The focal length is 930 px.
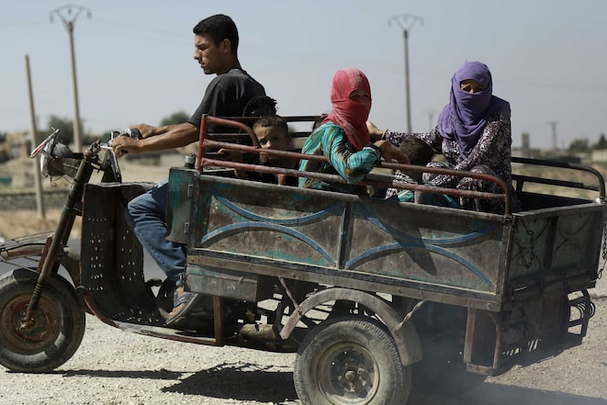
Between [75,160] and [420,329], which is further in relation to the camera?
[75,160]

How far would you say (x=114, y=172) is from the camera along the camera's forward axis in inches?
254

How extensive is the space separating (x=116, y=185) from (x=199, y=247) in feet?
3.75

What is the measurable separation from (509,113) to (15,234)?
79.8 feet

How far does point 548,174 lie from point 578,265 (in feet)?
210

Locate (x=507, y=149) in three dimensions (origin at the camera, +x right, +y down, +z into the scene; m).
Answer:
(1.19, -0.31, 5.48)

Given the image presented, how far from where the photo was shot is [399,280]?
16.4 feet

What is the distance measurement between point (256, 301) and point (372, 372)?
2.69 ft

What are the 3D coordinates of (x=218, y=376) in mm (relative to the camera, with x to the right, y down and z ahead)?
(-600, 1225, 6573)

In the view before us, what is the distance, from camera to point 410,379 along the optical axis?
506 centimetres

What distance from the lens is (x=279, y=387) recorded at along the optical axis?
636 centimetres

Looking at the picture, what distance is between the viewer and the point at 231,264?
5.41 meters

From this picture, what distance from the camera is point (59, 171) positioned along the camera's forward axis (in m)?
6.26

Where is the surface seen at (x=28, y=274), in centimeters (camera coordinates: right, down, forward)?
(-190, 50, 644)

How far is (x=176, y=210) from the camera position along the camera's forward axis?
5518mm

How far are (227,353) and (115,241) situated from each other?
1.41 m

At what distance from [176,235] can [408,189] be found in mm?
1466

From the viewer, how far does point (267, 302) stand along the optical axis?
9304 mm

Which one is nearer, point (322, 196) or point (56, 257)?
point (322, 196)

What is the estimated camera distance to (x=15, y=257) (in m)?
6.65

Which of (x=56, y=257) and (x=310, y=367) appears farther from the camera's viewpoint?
(x=56, y=257)
